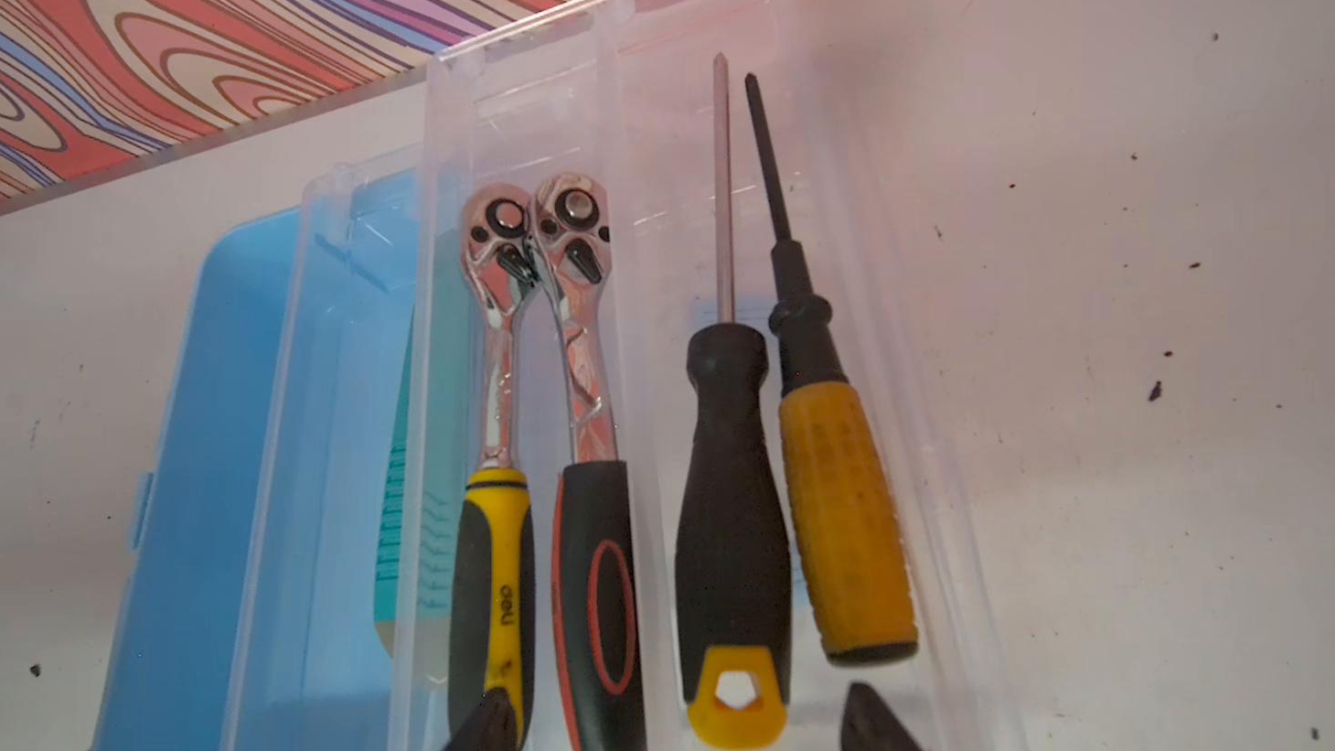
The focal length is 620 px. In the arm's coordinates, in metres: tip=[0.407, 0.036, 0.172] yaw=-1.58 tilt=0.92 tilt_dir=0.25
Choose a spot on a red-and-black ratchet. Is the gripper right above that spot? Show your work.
Red-and-black ratchet: at (598, 611)
Going straight down, the gripper lands at: (707, 706)
Error right in the image ~ -0.026 m
Error up in the image ~ 0.018 m
Image right, in the arm's axes = (cos(yaw), sin(yaw)) = (cos(-1.58), sin(-1.58)) = (-0.009, -1.000)
Image up, in the arm's axes = (-sin(yaw), cos(yaw)) = (1.000, -0.009)
Move = error right * image right + error up * image up = -0.026 * (-0.009, -1.000) + 0.018 * (1.000, -0.009) = (0.018, 0.026) m
Target = tip + move = (0.407, 0.036) + (0.018, 0.026) = (0.425, 0.062) m
Length of the move = sqrt(0.018**2 + 0.026**2) = 0.032 m
Lined up (within 0.02 m)? 0.032 >= 0.02, so no
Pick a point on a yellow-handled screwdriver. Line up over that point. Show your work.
Yellow-handled screwdriver: at (844, 517)
Going straight down, the gripper lands at: (707, 706)
Error right in the image ~ 0.030 m
Error up in the image ~ 0.033 m
Image right, in the arm's axes = (cos(yaw), sin(yaw)) = (cos(-1.58), sin(-1.58)) = (-0.009, -1.000)
Image up, in the arm's axes = (-sin(yaw), cos(yaw)) = (1.000, -0.009)
Move = error right * image right + error up * image up = 0.030 * (-0.009, -1.000) + 0.033 * (1.000, -0.009) = (0.033, -0.030) m
Target = tip + move = (0.407, 0.036) + (0.033, -0.030) = (0.440, 0.006) m
Length of the move = sqrt(0.033**2 + (-0.030)**2) = 0.045 m
Lined up to begin with (within 0.02 m)? 0.045 >= 0.02, so no
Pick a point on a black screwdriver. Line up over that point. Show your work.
Black screwdriver: at (731, 535)
Going straight down, the gripper lands at: (707, 706)
Error right in the image ~ 0.007 m
Error up in the image ~ 0.031 m
Image right, in the arm's axes = (cos(yaw), sin(yaw)) = (cos(-1.58), sin(-1.58)) = (-0.009, -1.000)
Image up, in the arm's axes = (-sin(yaw), cos(yaw)) = (1.000, -0.009)
Move = error right * image right + error up * image up = 0.007 * (-0.009, -1.000) + 0.031 * (1.000, -0.009) = (0.031, -0.007) m
Target = tip + move = (0.407, 0.036) + (0.031, -0.007) = (0.438, 0.029) m
Length of the move = sqrt(0.031**2 + (-0.007)**2) = 0.032 m
Lined up to begin with (within 0.02 m)? 0.032 >= 0.02, so no
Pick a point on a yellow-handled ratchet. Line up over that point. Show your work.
Yellow-handled ratchet: at (488, 565)
Going straight down, the gripper lands at: (707, 706)
Error right in the image ~ -0.055 m
Error up in the image ~ 0.028 m
Image right, in the arm's axes = (cos(yaw), sin(yaw)) = (cos(-1.58), sin(-1.58)) = (-0.009, -1.000)
Image up, in the arm's axes = (-sin(yaw), cos(yaw)) = (1.000, -0.009)
Move = error right * image right + error up * image up = -0.055 * (-0.009, -1.000) + 0.028 * (1.000, -0.009) = (0.028, 0.055) m
Target = tip + move = (0.407, 0.036) + (0.028, 0.055) = (0.435, 0.091) m
Length of the move = sqrt(0.028**2 + 0.055**2) = 0.062 m
Lined up to begin with (within 0.02 m)? 0.062 >= 0.02, so no
